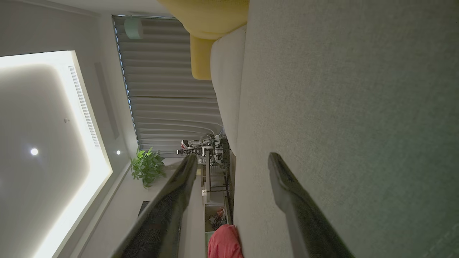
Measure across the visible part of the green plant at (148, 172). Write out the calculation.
Actual size ≈ 71.4 cm
Edge pixels: (146, 152), (150, 186)
Apparent size = sqrt((150 - 146)^2 + (186 - 152)^2) = 34 px
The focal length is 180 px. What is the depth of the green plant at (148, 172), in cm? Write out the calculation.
Distance = focal length * actual size / apparent size = 180 * 71.4 / 34 = 378.0 cm
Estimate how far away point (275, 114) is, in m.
0.23
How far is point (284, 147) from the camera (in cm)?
21.3
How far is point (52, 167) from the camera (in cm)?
240.1
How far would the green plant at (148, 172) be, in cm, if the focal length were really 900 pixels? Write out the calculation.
Distance = focal length * actual size / apparent size = 900 * 71.4 / 34 = 1890.0 cm
